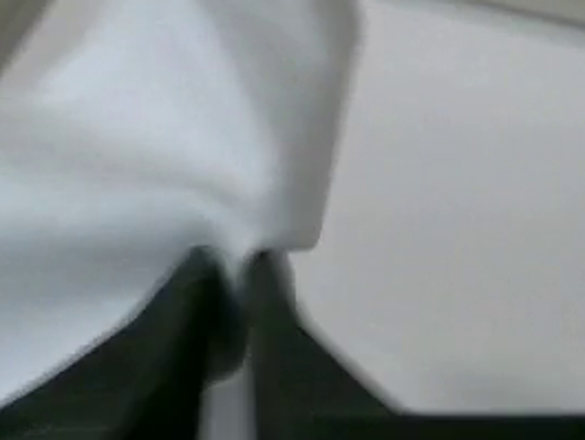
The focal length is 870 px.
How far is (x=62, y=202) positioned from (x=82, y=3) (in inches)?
28.51

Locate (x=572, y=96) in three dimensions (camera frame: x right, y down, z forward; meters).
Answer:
(0.215, -0.096, 0.667)

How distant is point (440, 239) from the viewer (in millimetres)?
642

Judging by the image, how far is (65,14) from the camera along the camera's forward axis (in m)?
0.84

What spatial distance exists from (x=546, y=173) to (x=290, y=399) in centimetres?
59.4

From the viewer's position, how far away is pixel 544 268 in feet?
2.02

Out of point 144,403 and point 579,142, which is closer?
point 144,403

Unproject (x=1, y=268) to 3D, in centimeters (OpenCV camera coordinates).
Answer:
(-5.9, 1.0, 17.3)

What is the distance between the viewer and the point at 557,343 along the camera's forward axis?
1.940ft

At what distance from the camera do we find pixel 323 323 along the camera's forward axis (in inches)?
25.01

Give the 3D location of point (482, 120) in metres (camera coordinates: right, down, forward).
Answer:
(0.147, -0.078, 0.677)

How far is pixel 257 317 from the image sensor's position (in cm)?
11.1

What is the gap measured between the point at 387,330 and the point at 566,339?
0.12 metres

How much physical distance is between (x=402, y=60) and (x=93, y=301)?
23.00 inches

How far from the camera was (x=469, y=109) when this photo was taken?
2.244 feet

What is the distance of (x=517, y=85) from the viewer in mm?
682

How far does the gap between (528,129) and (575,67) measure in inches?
2.61

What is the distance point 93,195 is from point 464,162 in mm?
528

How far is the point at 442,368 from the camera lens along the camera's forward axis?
23.69 inches
